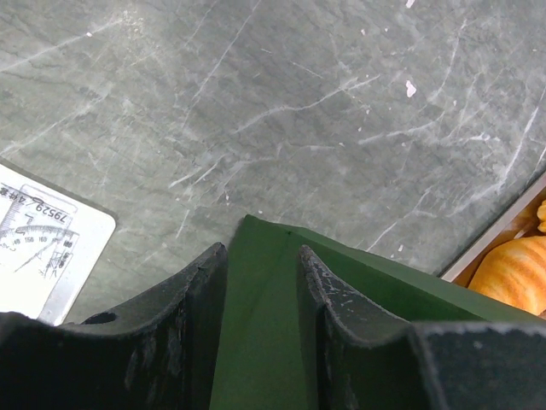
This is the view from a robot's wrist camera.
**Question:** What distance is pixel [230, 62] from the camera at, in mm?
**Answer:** Approximately 246mm.

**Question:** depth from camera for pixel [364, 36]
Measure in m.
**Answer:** 0.285m from the camera.

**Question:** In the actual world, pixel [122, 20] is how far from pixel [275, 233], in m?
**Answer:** ~0.158m

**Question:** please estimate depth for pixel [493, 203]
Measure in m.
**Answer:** Somewhere near 0.364m.

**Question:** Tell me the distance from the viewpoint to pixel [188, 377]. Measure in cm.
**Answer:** About 9.1cm from the camera.

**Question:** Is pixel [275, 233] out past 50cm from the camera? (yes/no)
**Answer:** No

